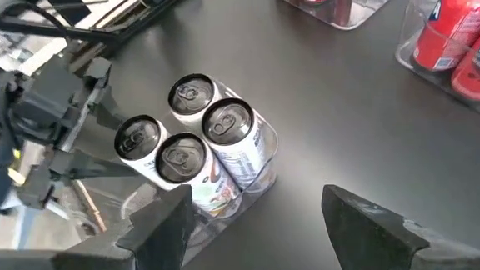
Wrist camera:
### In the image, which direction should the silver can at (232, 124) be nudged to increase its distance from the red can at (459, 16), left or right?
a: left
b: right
a: left

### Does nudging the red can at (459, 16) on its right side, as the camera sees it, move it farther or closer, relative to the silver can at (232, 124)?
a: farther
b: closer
b: closer

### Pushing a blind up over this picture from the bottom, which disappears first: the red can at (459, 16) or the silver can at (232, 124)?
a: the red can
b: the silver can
b: the silver can

